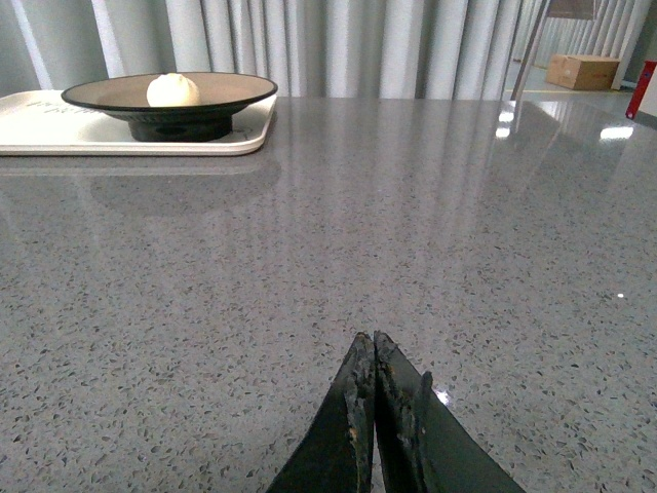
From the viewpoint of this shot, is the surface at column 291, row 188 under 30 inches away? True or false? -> true
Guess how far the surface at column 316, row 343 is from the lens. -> about 7.4 inches
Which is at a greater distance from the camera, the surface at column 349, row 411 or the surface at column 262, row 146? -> the surface at column 262, row 146
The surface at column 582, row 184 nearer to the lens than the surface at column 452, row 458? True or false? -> false
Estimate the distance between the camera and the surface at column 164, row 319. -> about 7.8 inches
